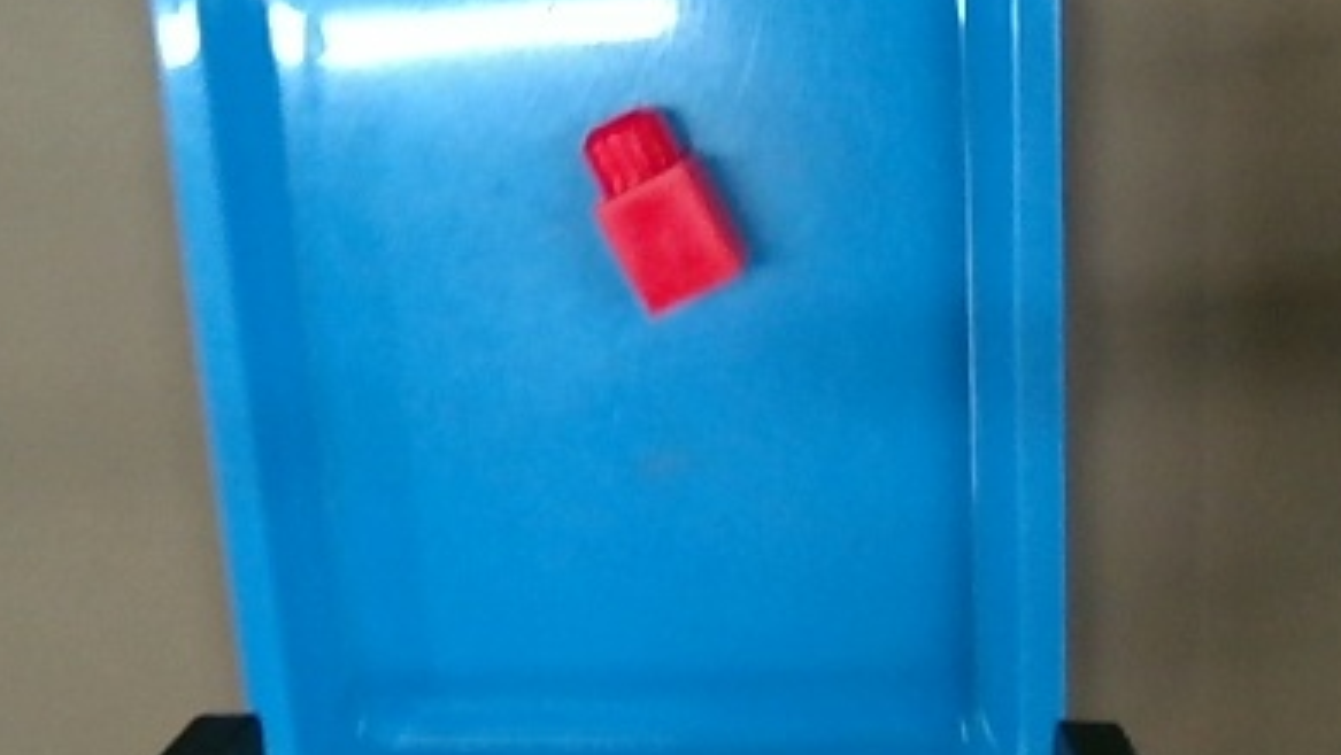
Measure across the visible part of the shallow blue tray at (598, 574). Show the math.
Actual size ~ 26.3 cm
Edges: (196, 316), (1061, 305)
Size in pixels = sqrt((1061 - 196)**2 + (316 - 305)**2) = 865 px
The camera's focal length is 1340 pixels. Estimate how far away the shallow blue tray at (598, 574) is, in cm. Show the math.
Distance from the camera = focal length * actual size / size in pixels = 1340 * 26.3 / 865 = 40.7 cm
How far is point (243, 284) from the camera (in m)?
0.413
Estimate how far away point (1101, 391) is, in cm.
42.4
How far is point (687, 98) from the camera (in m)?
0.414
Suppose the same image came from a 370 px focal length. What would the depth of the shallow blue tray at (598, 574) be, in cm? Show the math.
Distance from the camera = focal length * actual size / size in pixels = 370 * 26.3 / 865 = 11.2 cm
